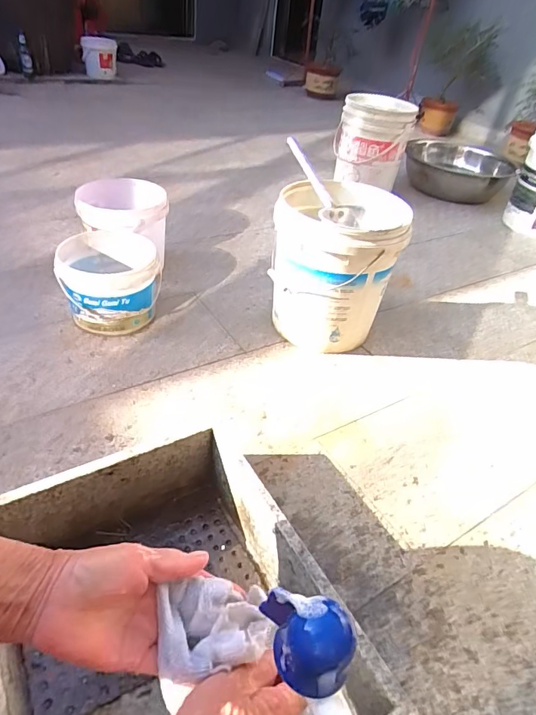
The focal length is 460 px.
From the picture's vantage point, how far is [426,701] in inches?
24.22

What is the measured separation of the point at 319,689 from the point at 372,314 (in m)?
1.001

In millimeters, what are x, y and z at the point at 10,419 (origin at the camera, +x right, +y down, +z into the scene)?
(-511, 123, 910)

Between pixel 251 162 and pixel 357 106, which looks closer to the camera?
pixel 357 106

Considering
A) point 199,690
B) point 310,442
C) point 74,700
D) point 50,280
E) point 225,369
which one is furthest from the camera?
point 50,280

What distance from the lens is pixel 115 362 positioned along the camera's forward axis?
1073 millimetres

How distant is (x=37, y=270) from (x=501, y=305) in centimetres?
146.6

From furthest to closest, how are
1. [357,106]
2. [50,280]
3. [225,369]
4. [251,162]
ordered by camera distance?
[251,162] > [357,106] > [50,280] > [225,369]

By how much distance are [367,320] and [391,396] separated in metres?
0.207

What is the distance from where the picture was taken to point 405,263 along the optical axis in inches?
65.74

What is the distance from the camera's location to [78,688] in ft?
2.066

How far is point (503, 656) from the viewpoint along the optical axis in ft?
2.192

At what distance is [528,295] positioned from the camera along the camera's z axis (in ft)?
5.259

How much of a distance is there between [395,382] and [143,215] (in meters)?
0.795

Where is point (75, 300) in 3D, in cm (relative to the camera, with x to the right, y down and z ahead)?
(-45.8, -13.6, 109.0)

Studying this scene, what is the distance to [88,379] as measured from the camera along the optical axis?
102.0 centimetres

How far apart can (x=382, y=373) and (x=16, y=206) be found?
4.703 feet

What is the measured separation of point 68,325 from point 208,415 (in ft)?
1.529

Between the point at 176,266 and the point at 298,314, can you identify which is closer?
the point at 298,314

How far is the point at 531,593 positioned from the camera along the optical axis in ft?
2.455

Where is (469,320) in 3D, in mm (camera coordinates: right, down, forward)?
(626, -115, 1427)

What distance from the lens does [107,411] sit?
0.949 m

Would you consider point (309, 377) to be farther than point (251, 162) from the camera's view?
No
